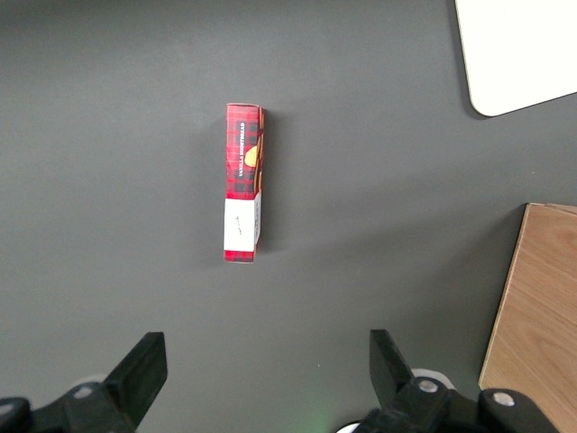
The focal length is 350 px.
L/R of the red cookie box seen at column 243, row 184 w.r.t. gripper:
left
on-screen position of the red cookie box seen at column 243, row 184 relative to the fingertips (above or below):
above
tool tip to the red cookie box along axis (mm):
309
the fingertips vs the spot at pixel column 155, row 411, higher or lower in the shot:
higher
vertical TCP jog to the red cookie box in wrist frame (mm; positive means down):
-50
